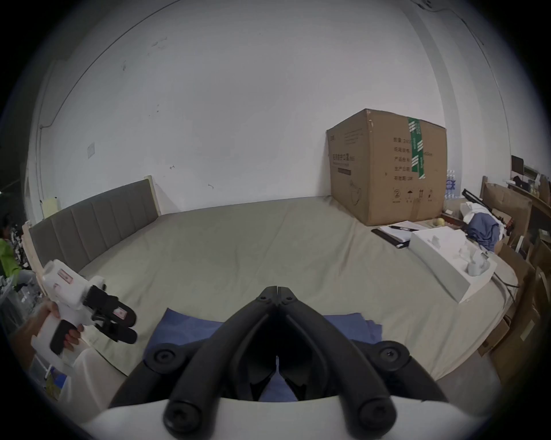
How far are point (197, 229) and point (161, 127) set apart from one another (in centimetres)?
103.8

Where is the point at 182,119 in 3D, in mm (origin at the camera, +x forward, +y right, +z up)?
(1014, -747, 811)

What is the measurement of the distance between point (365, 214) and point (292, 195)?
654 millimetres

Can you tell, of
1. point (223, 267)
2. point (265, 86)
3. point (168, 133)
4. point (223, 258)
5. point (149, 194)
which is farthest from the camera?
point (149, 194)

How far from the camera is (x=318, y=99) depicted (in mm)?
958

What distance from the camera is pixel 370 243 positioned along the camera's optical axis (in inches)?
19.88

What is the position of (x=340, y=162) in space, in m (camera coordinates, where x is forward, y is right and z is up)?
(0.889, 0.392, 0.347)

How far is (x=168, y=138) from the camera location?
1065 millimetres

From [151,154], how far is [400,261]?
5.860 feet

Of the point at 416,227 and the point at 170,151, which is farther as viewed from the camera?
the point at 170,151

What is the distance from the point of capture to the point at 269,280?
1.338 ft

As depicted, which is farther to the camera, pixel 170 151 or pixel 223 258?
pixel 170 151

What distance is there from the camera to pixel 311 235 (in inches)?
24.20

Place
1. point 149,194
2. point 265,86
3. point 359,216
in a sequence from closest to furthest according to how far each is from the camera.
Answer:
point 359,216
point 265,86
point 149,194

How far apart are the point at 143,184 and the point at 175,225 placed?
0.587 m

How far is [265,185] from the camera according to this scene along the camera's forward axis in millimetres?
1204

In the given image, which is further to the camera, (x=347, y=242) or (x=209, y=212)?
(x=209, y=212)

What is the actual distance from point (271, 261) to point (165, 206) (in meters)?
1.289

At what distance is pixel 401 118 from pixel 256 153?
94.2 centimetres

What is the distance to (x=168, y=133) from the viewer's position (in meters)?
1.049

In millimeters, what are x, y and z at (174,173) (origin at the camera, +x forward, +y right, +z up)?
(1172, -842, 396)

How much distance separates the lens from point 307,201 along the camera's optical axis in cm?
108.1

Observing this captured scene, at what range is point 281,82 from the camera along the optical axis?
0.919 metres
